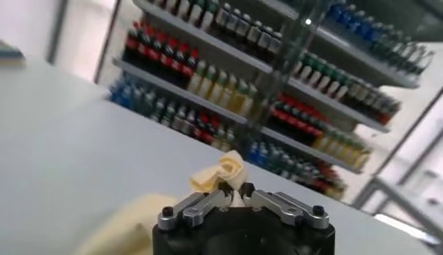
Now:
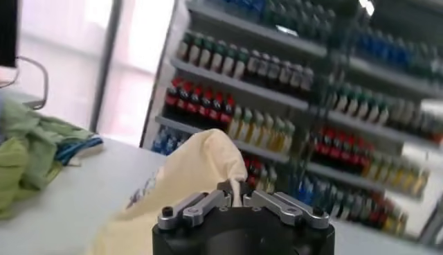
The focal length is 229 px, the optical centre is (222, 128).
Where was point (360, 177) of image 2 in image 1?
[311, 147]
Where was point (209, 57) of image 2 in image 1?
[176, 1]
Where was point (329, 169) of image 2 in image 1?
[283, 135]
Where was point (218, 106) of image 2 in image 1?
[181, 57]
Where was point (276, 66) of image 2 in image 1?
[246, 24]
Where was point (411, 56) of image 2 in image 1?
[377, 36]
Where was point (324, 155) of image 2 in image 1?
[281, 122]
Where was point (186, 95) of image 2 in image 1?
[148, 41]
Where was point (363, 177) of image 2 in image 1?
[314, 146]
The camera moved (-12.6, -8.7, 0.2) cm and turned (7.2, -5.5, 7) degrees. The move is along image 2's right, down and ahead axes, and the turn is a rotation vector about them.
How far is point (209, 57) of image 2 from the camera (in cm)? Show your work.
Match in image 1: (176, 1)
Lens distortion: small
With the camera's turn undone = (176, 1) rotated by (-7.2, 5.5, -7) degrees = (188, 43)
Parallax in x = 188 - 209 = -21 px
Pixels from centre = 188 - 222 = -34 px
Depth = (focal length × move right - pixels from centre × move ahead) / parallax = (229 × (-12.6) - (-34) × 0.2) / (-21) = (-2885.4 - (-6.8)) / (-21) = -2878.6 / (-21) = 137.1 cm
